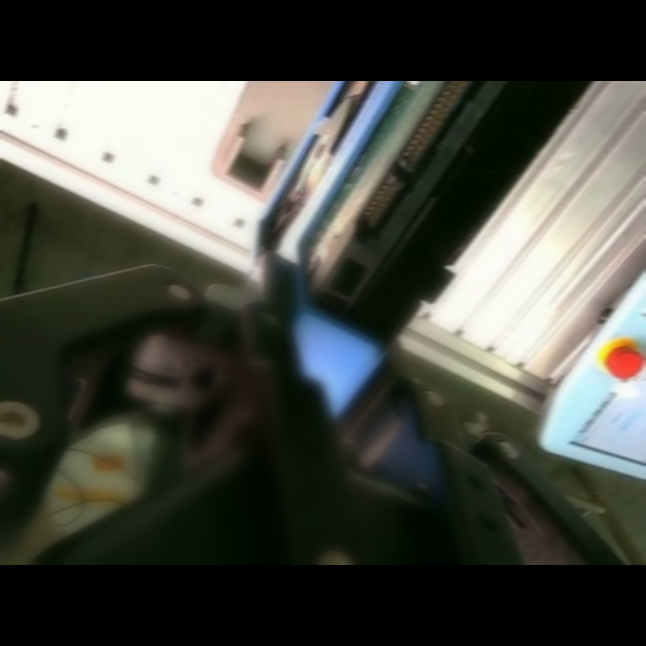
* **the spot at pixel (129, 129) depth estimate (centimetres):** 42.8
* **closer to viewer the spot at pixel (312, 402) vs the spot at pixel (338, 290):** spot at pixel (312, 402)
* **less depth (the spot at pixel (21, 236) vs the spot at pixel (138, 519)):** spot at pixel (138, 519)
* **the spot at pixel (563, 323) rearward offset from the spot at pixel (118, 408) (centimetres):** 43.6
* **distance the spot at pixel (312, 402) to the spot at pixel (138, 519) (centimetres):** 3.7
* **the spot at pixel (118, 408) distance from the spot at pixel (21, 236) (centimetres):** 138.6
